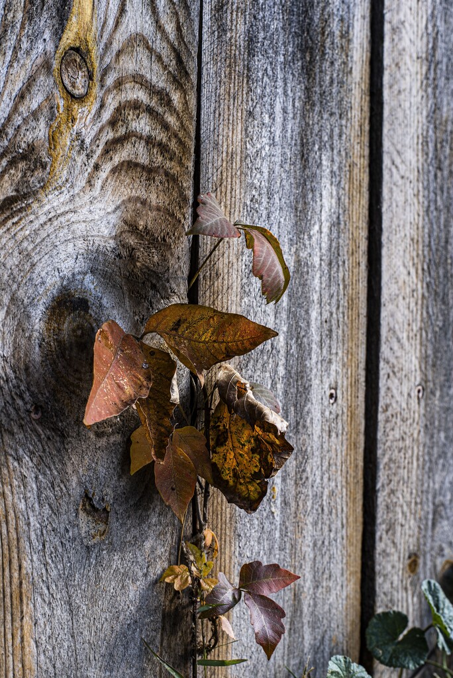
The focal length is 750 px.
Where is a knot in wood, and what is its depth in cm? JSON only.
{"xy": [75, 74], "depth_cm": 36.5}
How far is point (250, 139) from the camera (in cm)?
44.1
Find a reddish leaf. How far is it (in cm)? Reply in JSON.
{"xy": [205, 335], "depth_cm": 36.6}
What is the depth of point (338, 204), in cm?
50.4
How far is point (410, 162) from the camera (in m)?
0.563
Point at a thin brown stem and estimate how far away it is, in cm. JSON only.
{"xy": [204, 263], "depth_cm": 40.3}
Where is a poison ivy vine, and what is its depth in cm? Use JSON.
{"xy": [213, 441], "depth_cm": 39.4}
